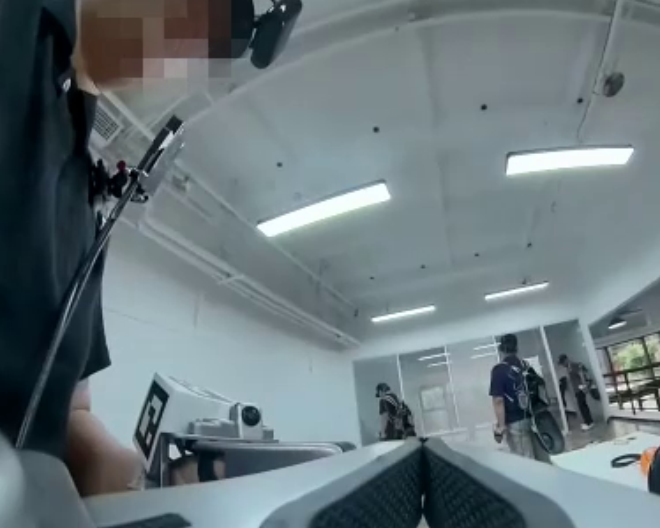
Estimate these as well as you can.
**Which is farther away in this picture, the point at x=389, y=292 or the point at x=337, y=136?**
It's the point at x=389, y=292.

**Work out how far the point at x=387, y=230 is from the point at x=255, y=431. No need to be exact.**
Just about 12 feet.

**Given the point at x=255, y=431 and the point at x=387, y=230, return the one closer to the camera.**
Going with the point at x=255, y=431.

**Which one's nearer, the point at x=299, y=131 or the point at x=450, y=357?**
Closer: the point at x=299, y=131

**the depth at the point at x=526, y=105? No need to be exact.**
About 6 feet from the camera.

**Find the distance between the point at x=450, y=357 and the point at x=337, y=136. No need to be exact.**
Just about 15 feet.

